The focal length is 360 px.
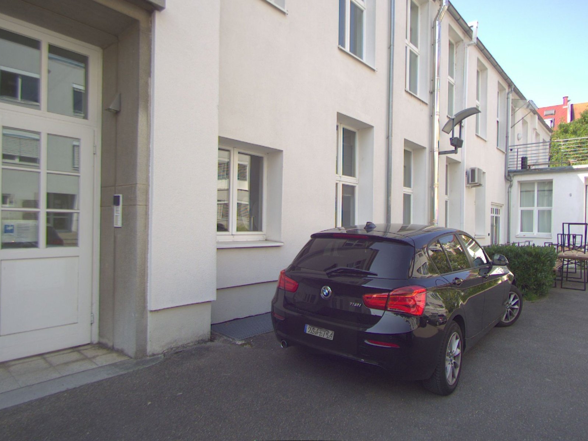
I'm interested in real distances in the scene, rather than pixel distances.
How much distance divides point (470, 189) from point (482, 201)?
1.54 meters

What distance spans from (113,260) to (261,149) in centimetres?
300

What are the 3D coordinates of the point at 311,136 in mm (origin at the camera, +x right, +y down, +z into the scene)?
(306, -1440, 6459)

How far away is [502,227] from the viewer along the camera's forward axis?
16376 millimetres

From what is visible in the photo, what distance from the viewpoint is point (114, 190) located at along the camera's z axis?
3.88 metres

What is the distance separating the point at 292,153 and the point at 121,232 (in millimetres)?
3150

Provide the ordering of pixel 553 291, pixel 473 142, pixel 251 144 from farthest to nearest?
pixel 473 142 → pixel 553 291 → pixel 251 144

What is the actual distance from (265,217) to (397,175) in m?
4.22

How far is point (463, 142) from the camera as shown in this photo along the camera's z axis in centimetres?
1249

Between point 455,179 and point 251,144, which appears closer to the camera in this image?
point 251,144

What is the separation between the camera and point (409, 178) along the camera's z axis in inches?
402

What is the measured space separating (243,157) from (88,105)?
309cm

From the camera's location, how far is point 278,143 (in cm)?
581

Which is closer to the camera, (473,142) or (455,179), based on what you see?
(455,179)

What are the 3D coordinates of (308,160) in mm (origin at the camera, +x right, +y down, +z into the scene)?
(261, -1024, 6377)

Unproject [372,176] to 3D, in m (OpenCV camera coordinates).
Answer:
(1.74, -0.94, 7.97)

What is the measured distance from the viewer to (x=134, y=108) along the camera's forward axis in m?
3.66

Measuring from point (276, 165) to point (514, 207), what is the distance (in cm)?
1460

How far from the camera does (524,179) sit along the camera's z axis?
53.0 ft

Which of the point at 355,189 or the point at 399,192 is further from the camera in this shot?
the point at 399,192

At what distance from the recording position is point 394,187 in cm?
881

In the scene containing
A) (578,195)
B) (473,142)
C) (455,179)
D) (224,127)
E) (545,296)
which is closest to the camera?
(224,127)

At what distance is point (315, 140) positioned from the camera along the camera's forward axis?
256 inches
